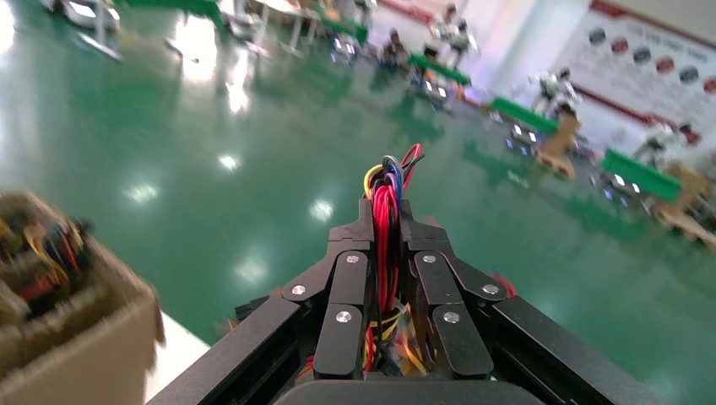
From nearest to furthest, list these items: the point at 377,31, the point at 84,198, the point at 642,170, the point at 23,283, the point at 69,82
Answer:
1. the point at 23,283
2. the point at 84,198
3. the point at 69,82
4. the point at 642,170
5. the point at 377,31

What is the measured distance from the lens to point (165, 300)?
141.3 centimetres

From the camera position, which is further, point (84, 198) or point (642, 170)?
point (642, 170)

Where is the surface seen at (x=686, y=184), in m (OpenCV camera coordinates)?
(3.443, -0.234, 3.852)

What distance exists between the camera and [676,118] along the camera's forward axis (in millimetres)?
4432

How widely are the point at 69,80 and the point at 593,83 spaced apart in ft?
18.072

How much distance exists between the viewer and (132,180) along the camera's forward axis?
75.86 inches

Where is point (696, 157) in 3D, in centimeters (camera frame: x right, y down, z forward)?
(410.4, -60.1, 445.5)

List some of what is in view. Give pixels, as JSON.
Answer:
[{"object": "red wires", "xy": [387, 228]}]

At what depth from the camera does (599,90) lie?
4.679 m

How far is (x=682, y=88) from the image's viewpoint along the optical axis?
4320 millimetres

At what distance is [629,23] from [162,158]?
523.5cm

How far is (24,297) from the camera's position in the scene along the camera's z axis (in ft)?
1.346

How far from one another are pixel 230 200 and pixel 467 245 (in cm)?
140.0

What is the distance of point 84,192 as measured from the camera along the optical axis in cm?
174.9

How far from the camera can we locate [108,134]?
2203 millimetres

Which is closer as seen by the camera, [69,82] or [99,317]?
[99,317]

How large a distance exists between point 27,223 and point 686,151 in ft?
19.768
